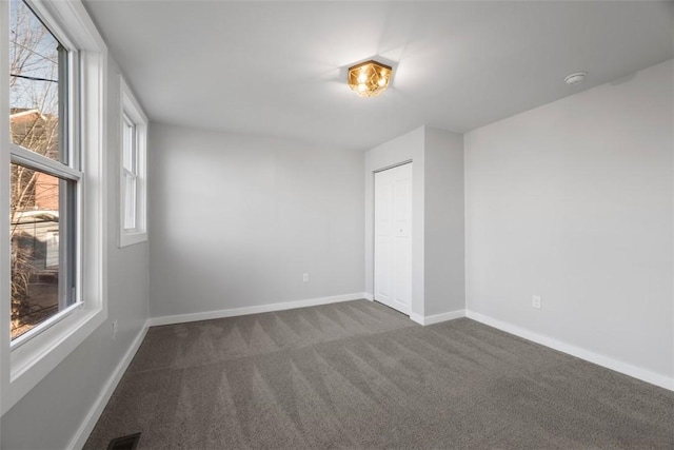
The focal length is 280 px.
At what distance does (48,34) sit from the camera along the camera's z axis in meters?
1.39

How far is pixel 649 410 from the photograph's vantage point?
1772mm

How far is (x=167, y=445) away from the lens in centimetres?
149

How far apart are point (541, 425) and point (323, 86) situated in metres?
2.77

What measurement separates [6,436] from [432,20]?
8.49 ft

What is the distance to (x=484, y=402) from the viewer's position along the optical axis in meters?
1.86

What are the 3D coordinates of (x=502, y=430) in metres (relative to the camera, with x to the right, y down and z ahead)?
(0.94, 1.17, 1.61)

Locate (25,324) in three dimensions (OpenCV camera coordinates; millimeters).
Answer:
(-1328, 422, 1207)

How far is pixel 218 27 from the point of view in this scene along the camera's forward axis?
1687 mm

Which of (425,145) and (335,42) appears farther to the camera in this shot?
(425,145)

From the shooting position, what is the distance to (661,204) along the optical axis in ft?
6.67

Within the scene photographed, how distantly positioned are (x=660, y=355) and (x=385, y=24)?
2967mm

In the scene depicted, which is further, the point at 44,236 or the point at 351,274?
the point at 351,274

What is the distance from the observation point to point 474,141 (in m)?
3.42

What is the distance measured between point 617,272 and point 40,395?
3611 mm

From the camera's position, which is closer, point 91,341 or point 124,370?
point 91,341

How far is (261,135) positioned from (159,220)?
1605 mm

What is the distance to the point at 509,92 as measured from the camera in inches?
97.1

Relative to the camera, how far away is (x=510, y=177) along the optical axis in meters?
3.03

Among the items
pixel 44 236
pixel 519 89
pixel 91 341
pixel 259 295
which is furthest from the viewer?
pixel 259 295

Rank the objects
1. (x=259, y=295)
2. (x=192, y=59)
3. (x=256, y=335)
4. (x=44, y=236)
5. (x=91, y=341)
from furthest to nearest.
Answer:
1. (x=259, y=295)
2. (x=256, y=335)
3. (x=192, y=59)
4. (x=91, y=341)
5. (x=44, y=236)

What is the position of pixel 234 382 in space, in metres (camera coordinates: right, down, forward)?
(-0.76, 1.16, 2.09)

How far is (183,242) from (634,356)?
4341mm
